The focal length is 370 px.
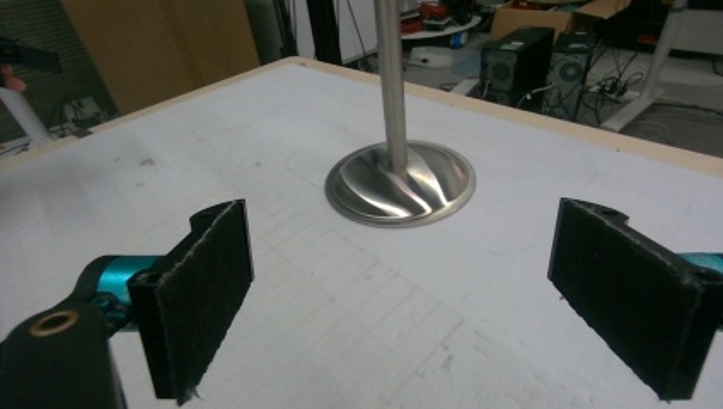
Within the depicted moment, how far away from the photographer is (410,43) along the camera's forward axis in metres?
2.892

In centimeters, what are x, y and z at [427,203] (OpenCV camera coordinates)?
(5.7, 0.0, 32.3)

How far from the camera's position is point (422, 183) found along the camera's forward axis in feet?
1.128

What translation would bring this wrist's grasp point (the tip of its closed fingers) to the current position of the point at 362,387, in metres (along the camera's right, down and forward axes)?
(-0.008, 0.097, 0.097)

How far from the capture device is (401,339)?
0.751ft

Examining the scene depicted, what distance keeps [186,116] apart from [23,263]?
31.0 centimetres

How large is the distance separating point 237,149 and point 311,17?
1188mm

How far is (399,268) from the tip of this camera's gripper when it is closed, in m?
0.170

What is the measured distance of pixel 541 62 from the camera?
167.0 centimetres

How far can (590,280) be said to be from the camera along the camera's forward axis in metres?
0.084

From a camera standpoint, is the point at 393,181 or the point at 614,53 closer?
the point at 393,181

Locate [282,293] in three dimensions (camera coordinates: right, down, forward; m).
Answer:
(-0.058, 0.066, 0.271)

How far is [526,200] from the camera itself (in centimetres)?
31.8

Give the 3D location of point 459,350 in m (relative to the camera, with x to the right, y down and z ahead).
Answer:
(0.058, 0.087, 0.219)

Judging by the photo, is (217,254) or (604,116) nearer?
(217,254)

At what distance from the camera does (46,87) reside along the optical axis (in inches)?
80.68

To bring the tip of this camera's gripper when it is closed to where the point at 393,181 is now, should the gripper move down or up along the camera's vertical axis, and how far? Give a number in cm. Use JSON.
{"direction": "up", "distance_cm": 2.8}

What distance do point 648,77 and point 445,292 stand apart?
6.148ft

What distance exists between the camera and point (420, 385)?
20.6 cm

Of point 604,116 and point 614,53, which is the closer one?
point 604,116

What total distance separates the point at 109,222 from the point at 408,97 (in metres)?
0.395

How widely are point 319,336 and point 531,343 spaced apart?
0.422 feet

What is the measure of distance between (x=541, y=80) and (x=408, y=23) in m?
1.474

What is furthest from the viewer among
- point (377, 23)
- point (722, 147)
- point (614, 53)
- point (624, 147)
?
point (614, 53)

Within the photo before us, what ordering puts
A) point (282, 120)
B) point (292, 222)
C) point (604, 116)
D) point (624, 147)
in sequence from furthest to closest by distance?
point (604, 116), point (282, 120), point (624, 147), point (292, 222)

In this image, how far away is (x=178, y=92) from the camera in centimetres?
185.8

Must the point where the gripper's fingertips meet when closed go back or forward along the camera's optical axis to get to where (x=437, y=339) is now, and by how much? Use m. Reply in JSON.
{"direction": "forward", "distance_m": 0.114}
